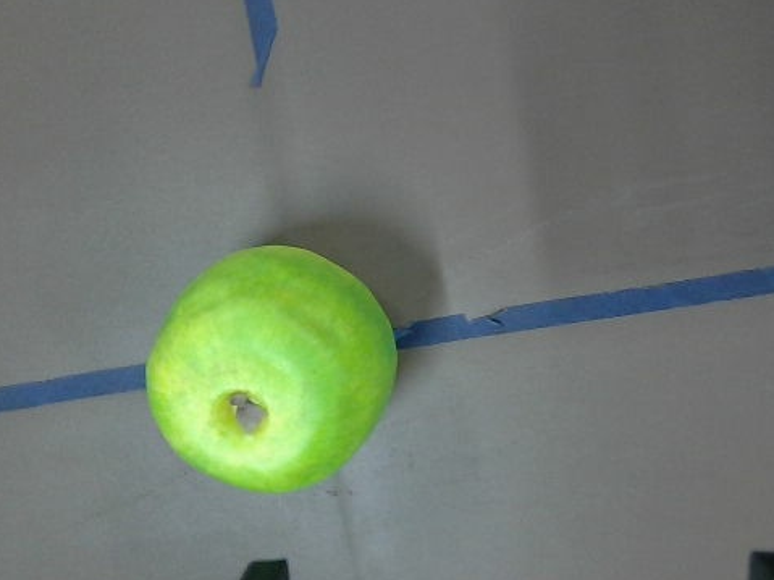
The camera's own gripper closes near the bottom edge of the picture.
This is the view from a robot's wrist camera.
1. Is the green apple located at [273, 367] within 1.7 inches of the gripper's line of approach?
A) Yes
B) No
B
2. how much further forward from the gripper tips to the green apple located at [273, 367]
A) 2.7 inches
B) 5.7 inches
A
